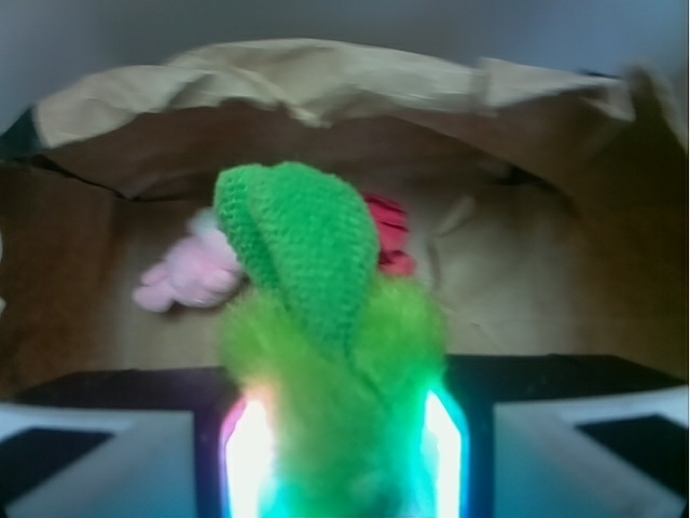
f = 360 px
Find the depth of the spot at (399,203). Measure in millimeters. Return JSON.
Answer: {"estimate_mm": 215}
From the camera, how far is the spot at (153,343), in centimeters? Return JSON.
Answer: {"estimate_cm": 22.0}
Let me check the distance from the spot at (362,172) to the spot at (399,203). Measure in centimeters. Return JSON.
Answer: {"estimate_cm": 2.9}
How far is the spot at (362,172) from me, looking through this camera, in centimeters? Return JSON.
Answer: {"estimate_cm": 21.2}
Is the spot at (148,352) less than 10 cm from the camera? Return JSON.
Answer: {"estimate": false}
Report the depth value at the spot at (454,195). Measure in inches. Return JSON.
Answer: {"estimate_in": 8.5}
